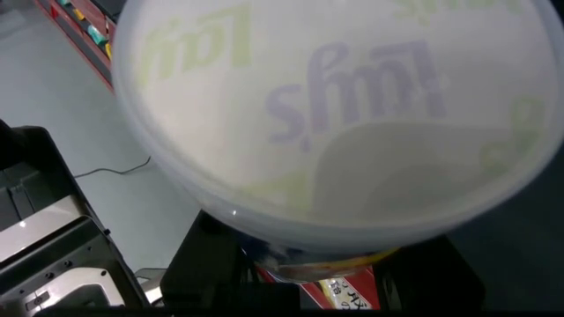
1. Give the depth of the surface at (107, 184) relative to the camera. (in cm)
138.2 cm
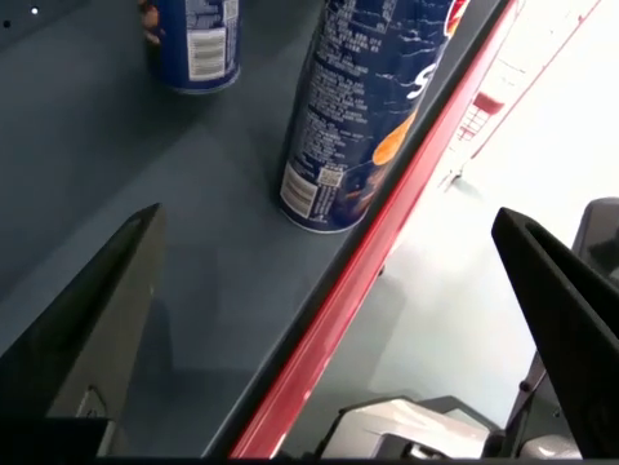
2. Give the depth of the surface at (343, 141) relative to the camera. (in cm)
20.8 cm
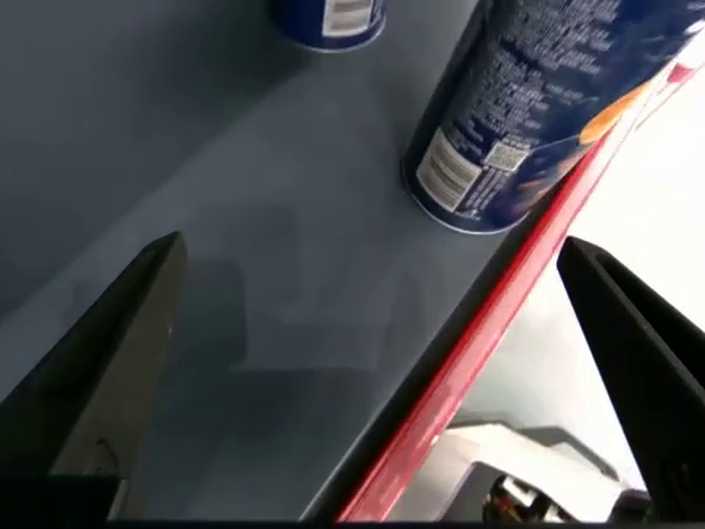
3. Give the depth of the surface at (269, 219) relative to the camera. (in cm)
21.6 cm
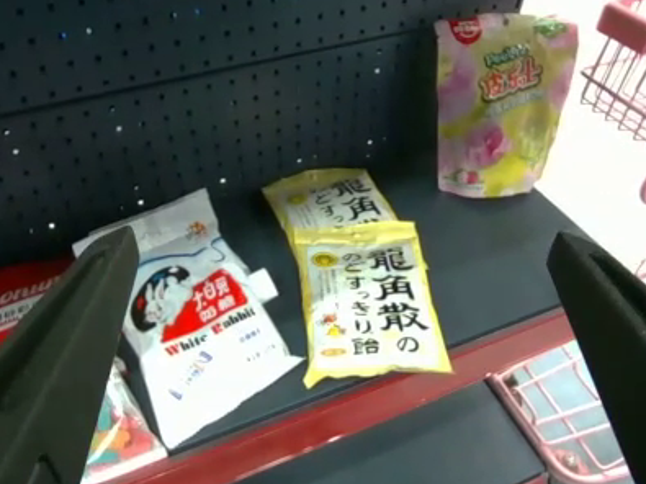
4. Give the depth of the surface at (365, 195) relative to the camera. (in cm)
63.6 cm
